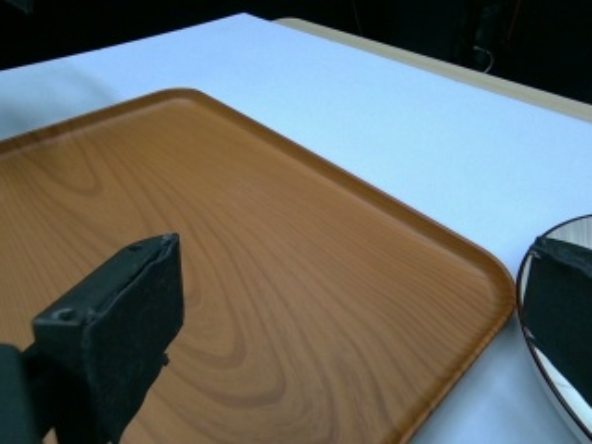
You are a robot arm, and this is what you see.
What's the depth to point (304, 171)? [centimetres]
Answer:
31.5 cm from the camera.
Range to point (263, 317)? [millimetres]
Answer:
That's 215 mm.
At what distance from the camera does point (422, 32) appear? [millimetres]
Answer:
Its depth is about 1374 mm.
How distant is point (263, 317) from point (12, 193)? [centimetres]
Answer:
Around 23.0 cm, point to point.
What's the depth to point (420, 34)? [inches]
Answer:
Approximately 54.3 in.
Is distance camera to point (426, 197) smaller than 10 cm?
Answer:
no
